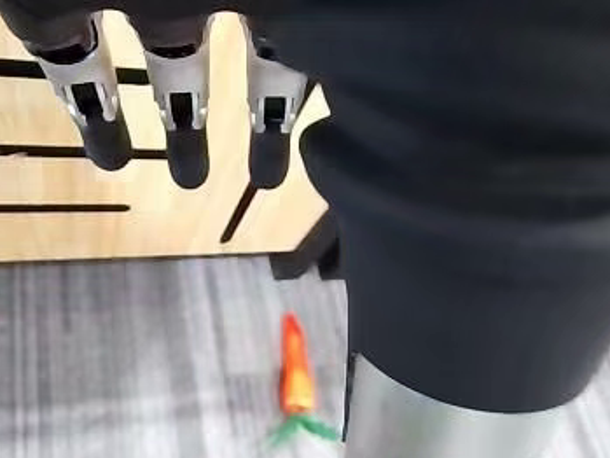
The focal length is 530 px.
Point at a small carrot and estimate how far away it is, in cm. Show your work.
Location: (296, 388)
Edges: (297, 320), (304, 430)
Size in the image = sqrt((304 - 297)^2 + (430 - 320)^2) = 110 px
True size ≈ 15.5 cm
Depth = focal length * true size / size in the image = 530 * 15.5 / 110 = 74.7 cm
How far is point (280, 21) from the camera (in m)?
0.063
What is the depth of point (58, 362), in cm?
65.6
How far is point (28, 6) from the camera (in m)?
0.083
